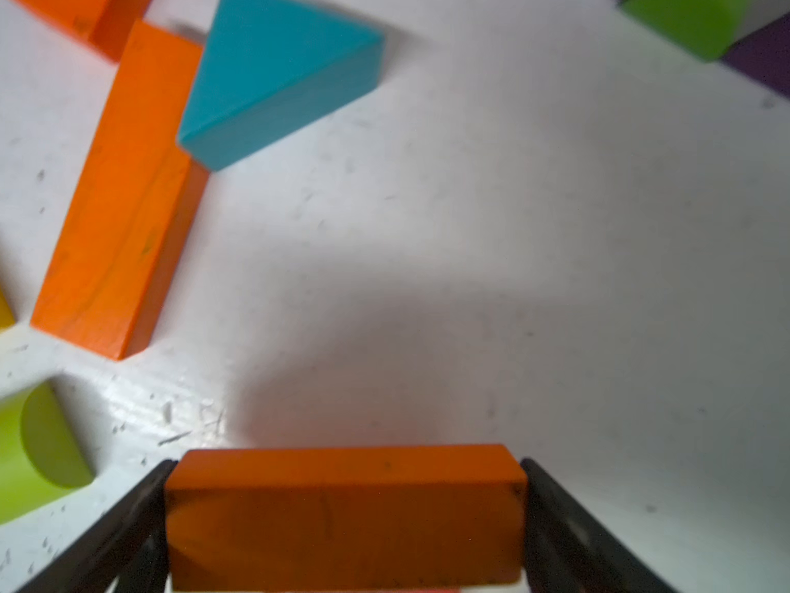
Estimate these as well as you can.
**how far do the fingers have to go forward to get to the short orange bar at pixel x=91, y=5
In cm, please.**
5.7

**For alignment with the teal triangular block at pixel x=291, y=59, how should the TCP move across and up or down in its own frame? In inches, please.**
0.6 to the left, 3.8 up

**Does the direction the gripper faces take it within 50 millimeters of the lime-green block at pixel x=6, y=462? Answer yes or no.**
no

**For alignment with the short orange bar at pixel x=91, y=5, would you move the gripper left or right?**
left

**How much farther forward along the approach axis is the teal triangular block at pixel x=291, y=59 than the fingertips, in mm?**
37

